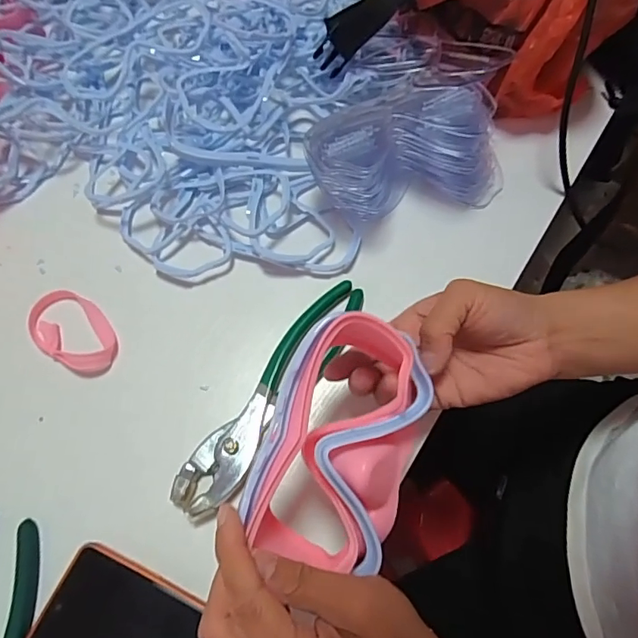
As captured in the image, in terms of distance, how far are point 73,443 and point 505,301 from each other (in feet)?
1.028

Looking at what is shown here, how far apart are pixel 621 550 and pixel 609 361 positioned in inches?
5.75

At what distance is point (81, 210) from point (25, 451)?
0.213m

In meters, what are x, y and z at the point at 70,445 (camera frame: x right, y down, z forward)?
(-0.179, 0.091, 0.355)

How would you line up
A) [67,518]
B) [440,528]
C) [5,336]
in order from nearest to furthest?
[67,518], [5,336], [440,528]

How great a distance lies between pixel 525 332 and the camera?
11.61 inches

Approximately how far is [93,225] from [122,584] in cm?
29.1

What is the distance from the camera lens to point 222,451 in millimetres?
338

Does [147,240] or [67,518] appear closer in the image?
[67,518]

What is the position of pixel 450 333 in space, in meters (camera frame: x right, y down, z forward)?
(0.077, 0.008, 0.288)

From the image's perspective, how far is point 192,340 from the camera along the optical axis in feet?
1.268

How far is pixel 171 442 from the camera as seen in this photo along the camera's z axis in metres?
0.353

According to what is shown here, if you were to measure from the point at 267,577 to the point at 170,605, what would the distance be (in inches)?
4.43

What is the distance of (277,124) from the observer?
18.24 inches

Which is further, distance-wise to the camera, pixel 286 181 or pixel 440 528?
pixel 440 528

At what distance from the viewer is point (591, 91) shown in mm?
478

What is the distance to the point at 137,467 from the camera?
0.347 metres

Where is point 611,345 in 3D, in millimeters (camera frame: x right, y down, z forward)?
(185, 17, 310)

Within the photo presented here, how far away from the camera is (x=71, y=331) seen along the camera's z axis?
1.255 ft

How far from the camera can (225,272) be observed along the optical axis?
40.7cm

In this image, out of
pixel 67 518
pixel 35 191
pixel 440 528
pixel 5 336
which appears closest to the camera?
pixel 67 518

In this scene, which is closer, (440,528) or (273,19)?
(273,19)

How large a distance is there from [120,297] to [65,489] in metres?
0.150
